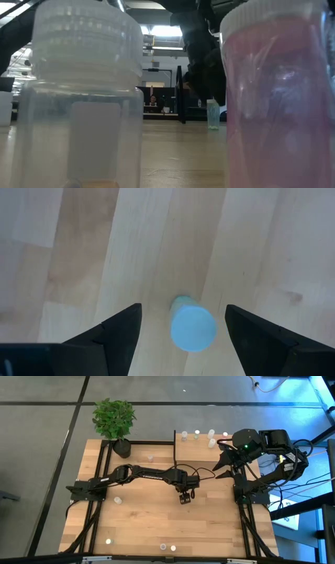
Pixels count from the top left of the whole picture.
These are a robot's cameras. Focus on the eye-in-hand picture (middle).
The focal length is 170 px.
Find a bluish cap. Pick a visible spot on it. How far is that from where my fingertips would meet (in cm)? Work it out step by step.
Where the fingertips would meet: pixel (184, 313), depth ≈ 11.0 cm
Bluish cap: pixel (193, 329), depth ≈ 9.3 cm
Forward = object depth - fingertip depth = 9.3 - 11.0 = -1.7 cm
Right of the fingertips ≈ 0.3 cm
Down from the fingertips ≈ 0.6 cm
Total distance = √(forward² + right² + down²) = √((-1.7)² + 0.3² + 0.6²) = 1.8 cm
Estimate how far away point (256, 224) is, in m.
0.153
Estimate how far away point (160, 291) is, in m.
0.155
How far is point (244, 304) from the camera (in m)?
0.158
